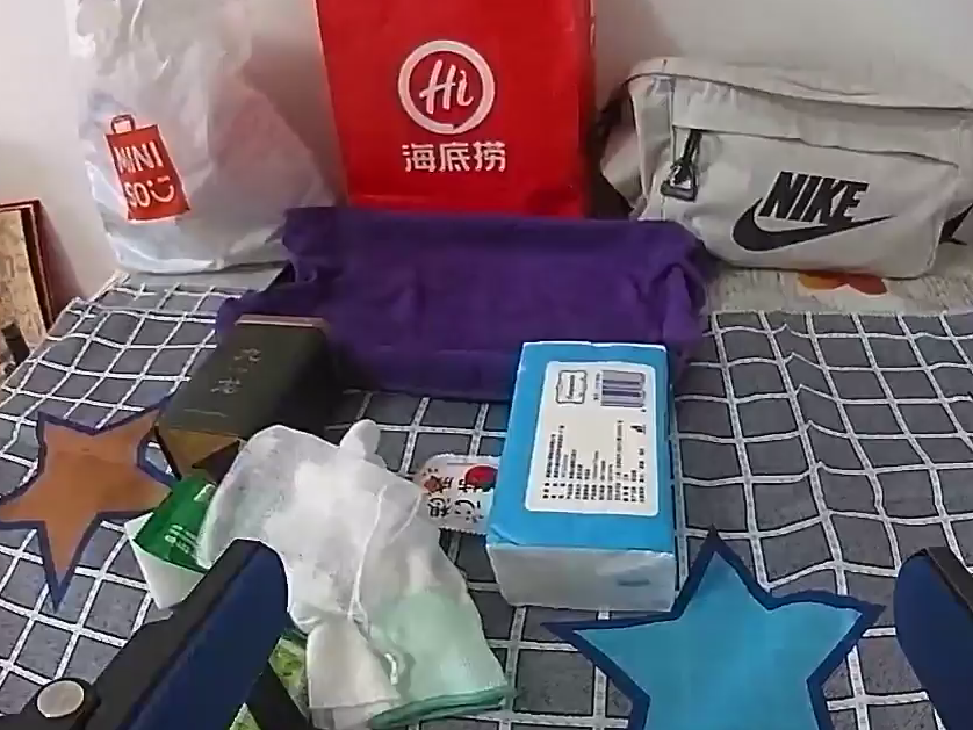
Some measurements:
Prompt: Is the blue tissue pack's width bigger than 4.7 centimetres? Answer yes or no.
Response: yes

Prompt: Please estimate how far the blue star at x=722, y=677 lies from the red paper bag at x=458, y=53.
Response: About 50.5 centimetres apart.

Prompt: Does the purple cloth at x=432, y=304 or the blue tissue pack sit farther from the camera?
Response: The purple cloth.

